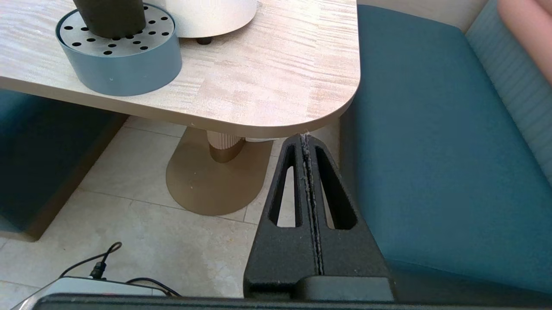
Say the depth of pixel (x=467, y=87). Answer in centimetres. 90.5 cm
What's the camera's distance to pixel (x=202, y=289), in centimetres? 86.0 cm
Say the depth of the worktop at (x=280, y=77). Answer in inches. 13.6 in
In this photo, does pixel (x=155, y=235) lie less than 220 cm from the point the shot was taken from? yes
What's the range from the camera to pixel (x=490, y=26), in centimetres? 104.3 cm
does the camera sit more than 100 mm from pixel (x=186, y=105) yes
